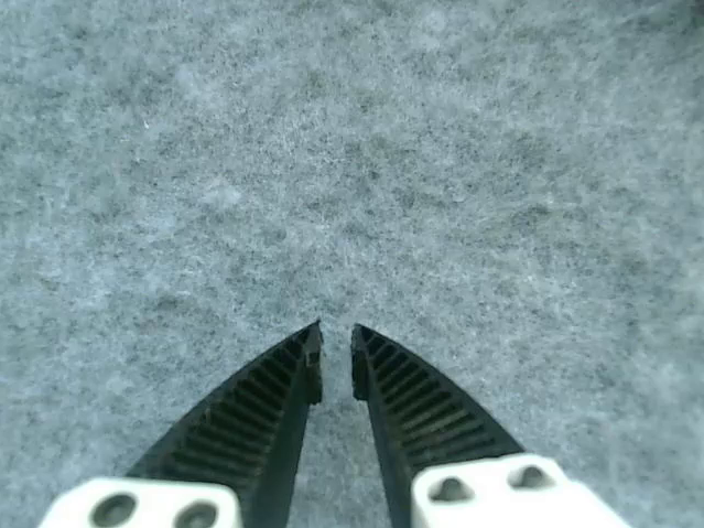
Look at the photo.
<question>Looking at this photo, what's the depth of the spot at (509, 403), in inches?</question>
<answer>It's about 5.1 in away.</answer>
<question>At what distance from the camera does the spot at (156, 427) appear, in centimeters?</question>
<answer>It's 13.6 cm away.</answer>
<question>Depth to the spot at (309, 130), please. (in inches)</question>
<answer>Roughly 5.4 in from the viewpoint.</answer>
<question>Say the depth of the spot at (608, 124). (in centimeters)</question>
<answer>13.2 cm.</answer>
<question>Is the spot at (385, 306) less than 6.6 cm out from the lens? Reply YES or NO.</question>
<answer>NO</answer>
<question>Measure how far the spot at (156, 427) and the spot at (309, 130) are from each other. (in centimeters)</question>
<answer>Around 9.1 cm, point to point.</answer>
